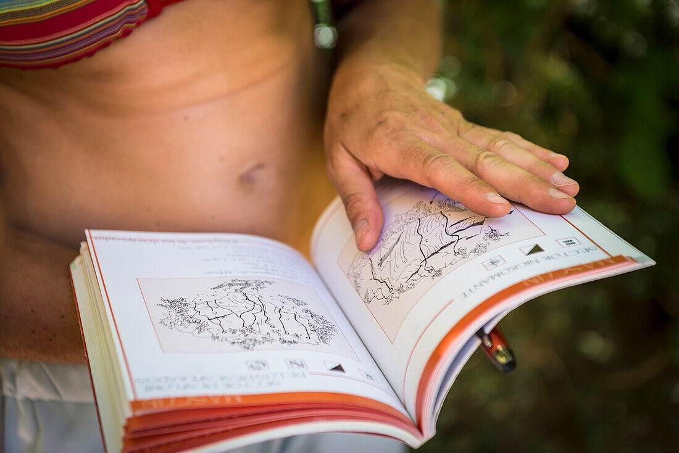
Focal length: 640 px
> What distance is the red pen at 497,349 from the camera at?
33.3 cm.
